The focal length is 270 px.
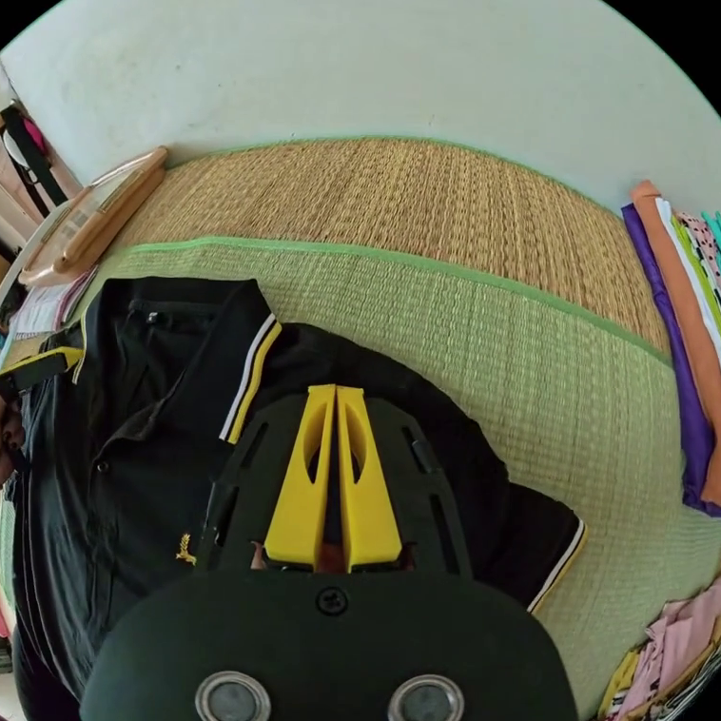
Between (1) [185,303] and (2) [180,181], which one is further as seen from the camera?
(2) [180,181]

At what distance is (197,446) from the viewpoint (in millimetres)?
158

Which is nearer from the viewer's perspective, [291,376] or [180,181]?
[291,376]

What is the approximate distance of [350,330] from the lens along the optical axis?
0.648 feet

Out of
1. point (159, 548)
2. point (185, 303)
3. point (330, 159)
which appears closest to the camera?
point (159, 548)

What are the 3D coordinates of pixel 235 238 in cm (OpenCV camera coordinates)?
(-12.9, -13.4, 25.1)

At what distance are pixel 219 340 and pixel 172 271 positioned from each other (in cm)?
14.9

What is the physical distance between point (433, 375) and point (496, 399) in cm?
4.9

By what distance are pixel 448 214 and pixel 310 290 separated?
162mm

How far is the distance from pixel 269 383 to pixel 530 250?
26.5 centimetres

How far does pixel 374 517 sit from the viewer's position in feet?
0.208

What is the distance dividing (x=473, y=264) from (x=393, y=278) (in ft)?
0.246

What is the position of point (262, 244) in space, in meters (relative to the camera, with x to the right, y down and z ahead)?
(-0.094, -0.117, 0.242)

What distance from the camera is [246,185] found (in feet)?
0.973

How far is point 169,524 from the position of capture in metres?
0.135

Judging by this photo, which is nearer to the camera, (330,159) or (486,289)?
(486,289)

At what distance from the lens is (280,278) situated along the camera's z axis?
0.223m

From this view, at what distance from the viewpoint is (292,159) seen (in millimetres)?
314

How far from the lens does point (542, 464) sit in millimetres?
152

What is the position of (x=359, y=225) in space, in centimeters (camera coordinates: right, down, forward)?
(0.1, -13.0, 24.4)

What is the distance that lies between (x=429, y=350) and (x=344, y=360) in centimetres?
6.2

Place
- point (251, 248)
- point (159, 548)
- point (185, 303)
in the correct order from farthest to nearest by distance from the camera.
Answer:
point (251, 248) > point (185, 303) > point (159, 548)

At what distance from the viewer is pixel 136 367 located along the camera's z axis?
190mm
